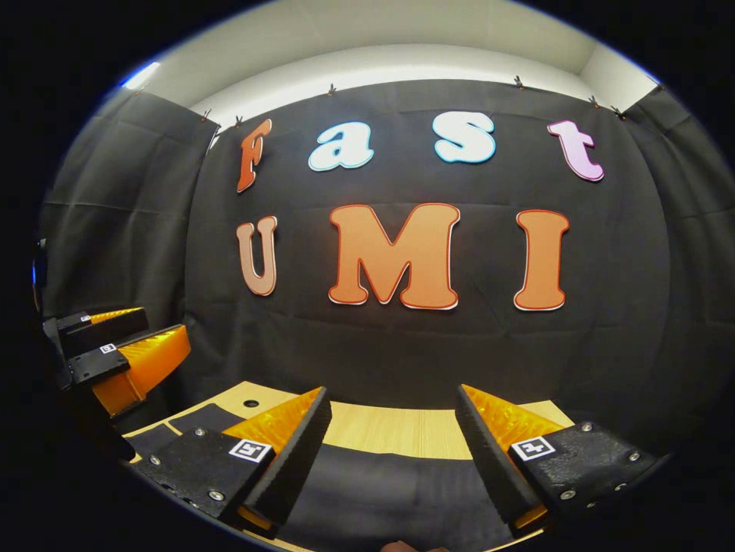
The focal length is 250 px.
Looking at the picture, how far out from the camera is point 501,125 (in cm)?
57.0

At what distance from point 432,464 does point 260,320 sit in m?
0.745

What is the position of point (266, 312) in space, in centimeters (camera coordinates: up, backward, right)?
(-14.2, -81.2, -36.1)

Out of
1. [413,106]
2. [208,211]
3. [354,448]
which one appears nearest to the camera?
[354,448]

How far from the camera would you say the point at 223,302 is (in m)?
0.855

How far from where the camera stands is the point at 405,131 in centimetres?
67.2

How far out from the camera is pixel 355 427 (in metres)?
0.599

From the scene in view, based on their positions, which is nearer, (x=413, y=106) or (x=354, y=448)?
(x=354, y=448)

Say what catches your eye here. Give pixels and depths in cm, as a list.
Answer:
- wooden desk [387, 429]: 58.0 cm

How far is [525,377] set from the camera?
23.88 inches

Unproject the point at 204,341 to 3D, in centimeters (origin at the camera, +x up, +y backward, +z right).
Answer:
(-31.0, -86.5, -71.2)

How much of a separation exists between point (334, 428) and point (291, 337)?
368 millimetres

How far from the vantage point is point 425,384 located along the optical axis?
2.232ft

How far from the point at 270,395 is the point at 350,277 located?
585 millimetres

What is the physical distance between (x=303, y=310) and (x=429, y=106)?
89.5 cm

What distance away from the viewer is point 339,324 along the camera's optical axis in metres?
0.738

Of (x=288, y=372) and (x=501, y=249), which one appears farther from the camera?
(x=288, y=372)

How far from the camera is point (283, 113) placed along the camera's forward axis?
77.9 cm
